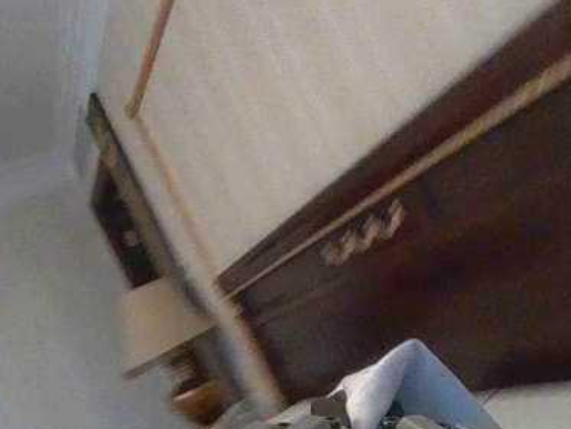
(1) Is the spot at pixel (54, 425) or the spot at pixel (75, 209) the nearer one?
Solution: The spot at pixel (54, 425).
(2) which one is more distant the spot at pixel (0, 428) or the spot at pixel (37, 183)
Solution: The spot at pixel (37, 183).
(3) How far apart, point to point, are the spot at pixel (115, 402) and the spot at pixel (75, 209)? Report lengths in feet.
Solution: 4.1 feet.
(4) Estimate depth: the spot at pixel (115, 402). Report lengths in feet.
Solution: 11.4 feet.
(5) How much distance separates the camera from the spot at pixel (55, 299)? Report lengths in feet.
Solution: 11.9 feet.
